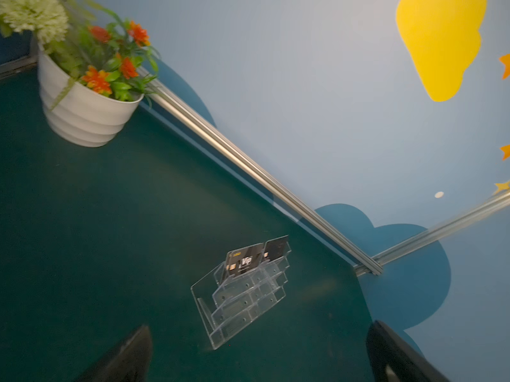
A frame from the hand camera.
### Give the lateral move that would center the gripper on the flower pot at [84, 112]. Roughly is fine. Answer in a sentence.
The horizontal offset in the image from the tool tip to the flower pot at [84, 112] is 0.23 metres left.

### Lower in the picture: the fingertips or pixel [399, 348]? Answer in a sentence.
Pixel [399, 348] is lower in the picture.

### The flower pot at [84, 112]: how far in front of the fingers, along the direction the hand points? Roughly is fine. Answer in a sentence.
Measured along the approach axis, the fingertips are short of the flower pot at [84, 112] by 0.25 metres.

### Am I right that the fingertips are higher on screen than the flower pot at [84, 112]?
No.

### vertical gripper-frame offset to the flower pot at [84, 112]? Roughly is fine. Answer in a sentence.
Looking through the wrist camera, the vertical separation between the gripper's forward line and the flower pot at [84, 112] is 0.06 metres up.

